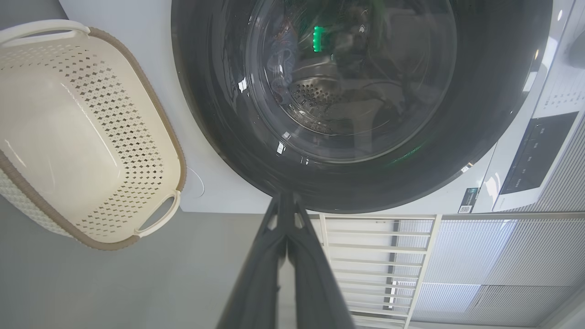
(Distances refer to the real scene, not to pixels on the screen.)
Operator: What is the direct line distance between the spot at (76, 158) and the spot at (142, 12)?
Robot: 267mm
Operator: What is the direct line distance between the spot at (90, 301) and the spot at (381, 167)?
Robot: 544mm
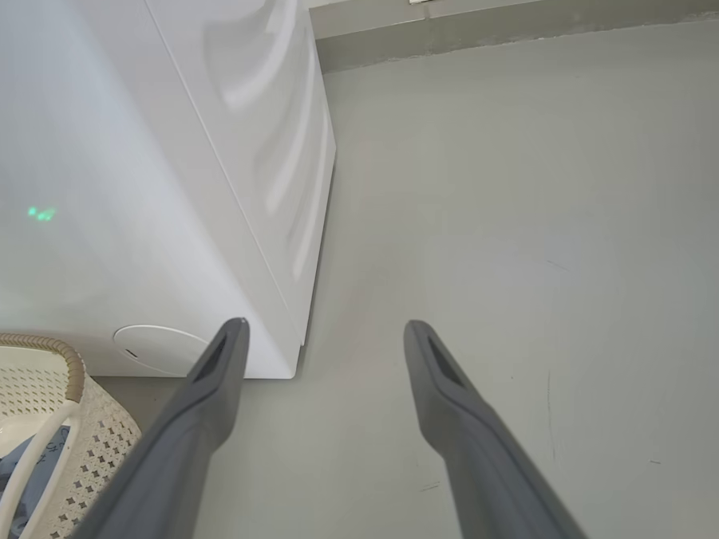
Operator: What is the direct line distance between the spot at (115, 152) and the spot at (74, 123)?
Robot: 21mm
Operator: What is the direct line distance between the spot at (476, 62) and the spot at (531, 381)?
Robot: 633mm
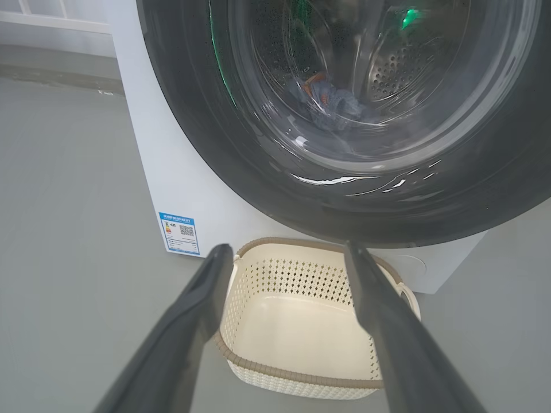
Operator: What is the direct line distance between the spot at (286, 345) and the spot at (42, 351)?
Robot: 384mm
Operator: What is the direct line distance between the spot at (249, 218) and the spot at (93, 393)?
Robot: 337mm
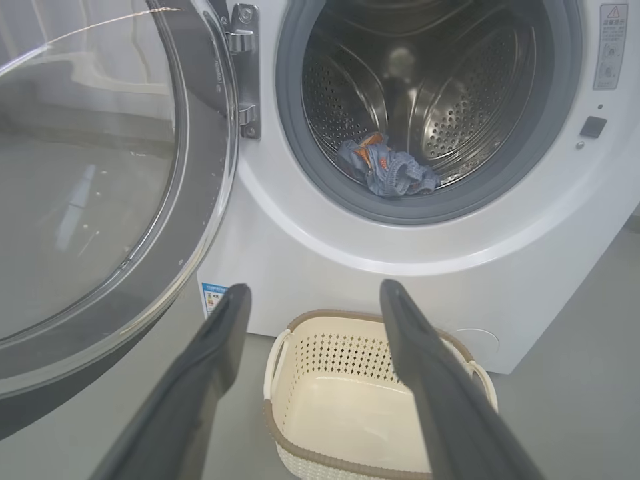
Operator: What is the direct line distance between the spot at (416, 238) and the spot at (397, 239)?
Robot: 26mm
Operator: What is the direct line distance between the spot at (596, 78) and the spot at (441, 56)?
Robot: 343mm
